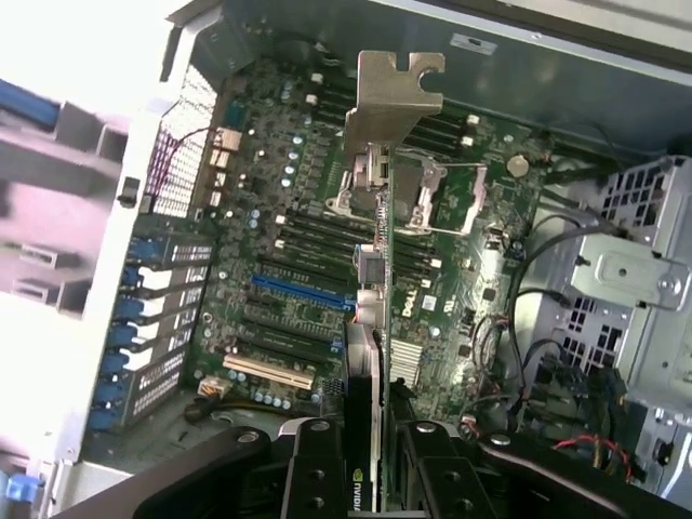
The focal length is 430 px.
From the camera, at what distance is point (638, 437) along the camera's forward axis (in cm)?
32.0

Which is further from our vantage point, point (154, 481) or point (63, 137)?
point (63, 137)

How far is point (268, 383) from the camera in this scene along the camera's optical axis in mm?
410

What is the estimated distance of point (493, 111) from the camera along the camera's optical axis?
39.1 cm

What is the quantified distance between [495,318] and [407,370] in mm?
98

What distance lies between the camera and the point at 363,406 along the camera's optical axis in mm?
131

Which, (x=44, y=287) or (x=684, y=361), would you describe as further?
(x=44, y=287)

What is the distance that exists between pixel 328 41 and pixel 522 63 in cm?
15.2

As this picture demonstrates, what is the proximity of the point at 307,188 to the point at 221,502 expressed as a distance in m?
0.336

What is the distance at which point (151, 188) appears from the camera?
0.277 m

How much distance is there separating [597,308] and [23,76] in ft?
1.966

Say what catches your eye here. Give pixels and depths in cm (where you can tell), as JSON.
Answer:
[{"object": "gpu", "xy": [376, 324]}, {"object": "drive cage", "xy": [638, 271], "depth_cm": 31.8}, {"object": "motherboard", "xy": [293, 249], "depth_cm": 40.5}]

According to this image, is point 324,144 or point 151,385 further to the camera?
point 324,144

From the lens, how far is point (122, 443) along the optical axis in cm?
29.8

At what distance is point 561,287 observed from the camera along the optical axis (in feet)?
1.362

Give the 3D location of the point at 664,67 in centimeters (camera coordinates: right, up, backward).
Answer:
(19.1, 11.8, -25.2)

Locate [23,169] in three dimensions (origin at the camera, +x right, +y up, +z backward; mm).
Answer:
(-257, 76, -335)

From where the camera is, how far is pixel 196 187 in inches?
14.63
